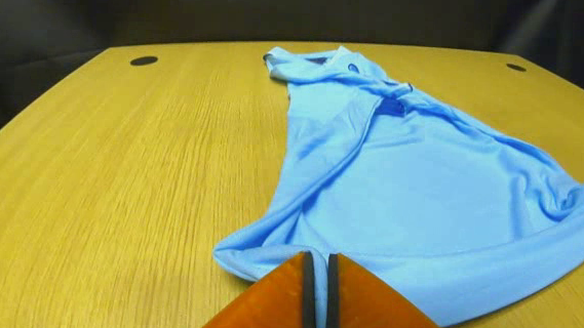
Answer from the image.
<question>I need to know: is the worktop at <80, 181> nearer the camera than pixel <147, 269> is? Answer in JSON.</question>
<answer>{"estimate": false}</answer>
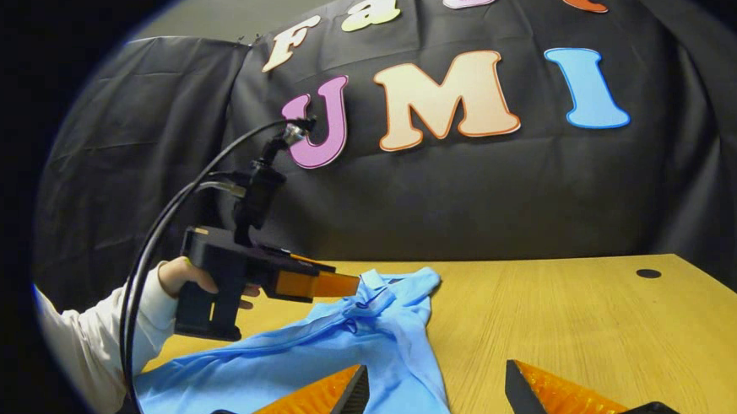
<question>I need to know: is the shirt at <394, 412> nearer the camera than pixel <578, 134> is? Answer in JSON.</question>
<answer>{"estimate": true}</answer>
